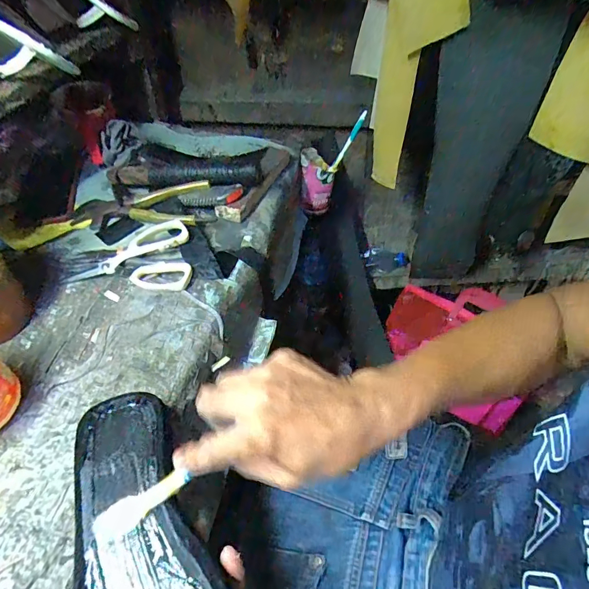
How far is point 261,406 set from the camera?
26.6cm

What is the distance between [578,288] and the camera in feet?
1.15

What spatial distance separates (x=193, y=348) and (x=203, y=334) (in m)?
0.02

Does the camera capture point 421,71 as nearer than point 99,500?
No

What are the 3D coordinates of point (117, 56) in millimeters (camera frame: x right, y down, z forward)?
(-272, -366, 618)

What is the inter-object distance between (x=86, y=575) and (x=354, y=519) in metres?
0.30

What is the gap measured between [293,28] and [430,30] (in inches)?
9.20

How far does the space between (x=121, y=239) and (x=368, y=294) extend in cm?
64.8

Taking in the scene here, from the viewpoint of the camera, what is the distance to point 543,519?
265 mm

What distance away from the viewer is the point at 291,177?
2.243 ft

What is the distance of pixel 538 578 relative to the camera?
24.7 cm

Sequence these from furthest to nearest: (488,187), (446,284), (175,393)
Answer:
1. (446,284)
2. (488,187)
3. (175,393)

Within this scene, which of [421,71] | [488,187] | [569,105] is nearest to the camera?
[569,105]

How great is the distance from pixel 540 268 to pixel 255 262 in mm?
631

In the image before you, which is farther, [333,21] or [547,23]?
[333,21]

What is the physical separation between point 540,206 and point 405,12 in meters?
0.42

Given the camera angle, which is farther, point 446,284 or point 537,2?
point 446,284

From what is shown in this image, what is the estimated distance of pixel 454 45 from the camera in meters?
0.51

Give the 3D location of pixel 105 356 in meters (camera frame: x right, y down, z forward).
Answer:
(-0.207, 0.068, 0.439)

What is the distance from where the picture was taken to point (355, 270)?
3.324ft

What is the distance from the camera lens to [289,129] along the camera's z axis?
813mm

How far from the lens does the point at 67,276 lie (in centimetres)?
50.7

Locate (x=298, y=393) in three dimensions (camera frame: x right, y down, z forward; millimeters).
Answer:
(3, 69, 280)
